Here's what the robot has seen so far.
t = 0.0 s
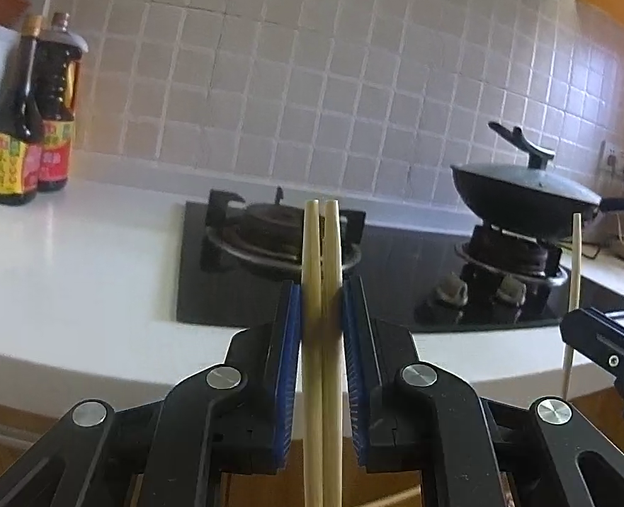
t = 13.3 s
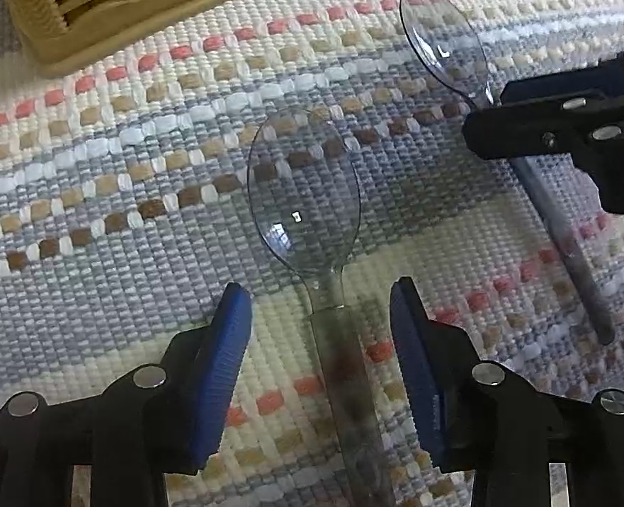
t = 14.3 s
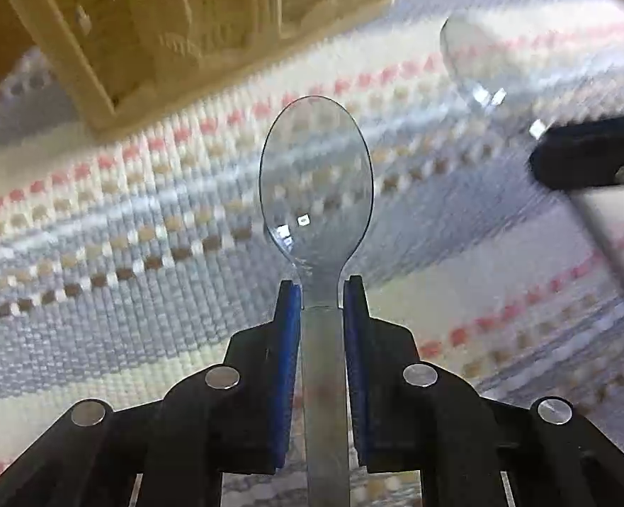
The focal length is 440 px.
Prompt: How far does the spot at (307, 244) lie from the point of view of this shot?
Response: around 12.5 centimetres

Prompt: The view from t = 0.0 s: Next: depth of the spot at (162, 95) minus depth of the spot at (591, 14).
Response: around -16.5 centimetres

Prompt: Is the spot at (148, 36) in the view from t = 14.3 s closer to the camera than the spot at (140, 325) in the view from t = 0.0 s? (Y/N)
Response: Y

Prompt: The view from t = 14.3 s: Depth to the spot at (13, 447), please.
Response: around 14.2 centimetres

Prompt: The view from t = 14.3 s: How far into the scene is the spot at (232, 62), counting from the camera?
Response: around 18.2 centimetres

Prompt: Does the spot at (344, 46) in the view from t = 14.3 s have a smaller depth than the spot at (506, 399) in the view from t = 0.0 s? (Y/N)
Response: Y

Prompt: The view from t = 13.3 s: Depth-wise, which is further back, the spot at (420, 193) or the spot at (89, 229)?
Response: the spot at (420, 193)

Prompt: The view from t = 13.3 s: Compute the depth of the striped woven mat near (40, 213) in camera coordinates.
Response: around 12.6 centimetres

